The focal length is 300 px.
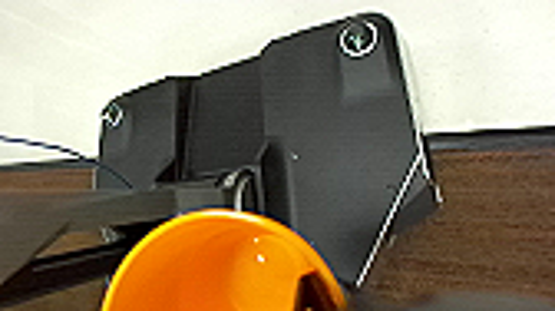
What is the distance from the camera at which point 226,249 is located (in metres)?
0.160

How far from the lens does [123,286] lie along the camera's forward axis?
137 millimetres

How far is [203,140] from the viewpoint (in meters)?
0.590

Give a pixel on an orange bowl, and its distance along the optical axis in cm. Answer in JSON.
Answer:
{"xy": [219, 266], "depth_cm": 16.1}

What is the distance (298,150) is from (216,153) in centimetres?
18.1

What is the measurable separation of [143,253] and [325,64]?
1.351ft

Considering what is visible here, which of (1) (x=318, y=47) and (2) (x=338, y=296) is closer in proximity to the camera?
(2) (x=338, y=296)

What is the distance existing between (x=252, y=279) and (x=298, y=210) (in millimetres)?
280

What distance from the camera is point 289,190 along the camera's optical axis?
44.7 cm

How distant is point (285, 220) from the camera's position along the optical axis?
1.423 ft

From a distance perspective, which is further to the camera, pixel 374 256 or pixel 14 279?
pixel 374 256

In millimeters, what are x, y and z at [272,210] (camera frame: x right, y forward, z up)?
(-6, 430, -79)

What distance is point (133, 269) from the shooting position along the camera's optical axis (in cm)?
13.8

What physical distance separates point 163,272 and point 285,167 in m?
0.321

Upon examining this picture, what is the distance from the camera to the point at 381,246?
1.293 feet

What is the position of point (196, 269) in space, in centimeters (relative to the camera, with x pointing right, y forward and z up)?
(-4.2, 15.6, -6.0)

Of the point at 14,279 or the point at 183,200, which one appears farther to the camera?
the point at 183,200

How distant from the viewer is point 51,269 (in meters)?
0.247
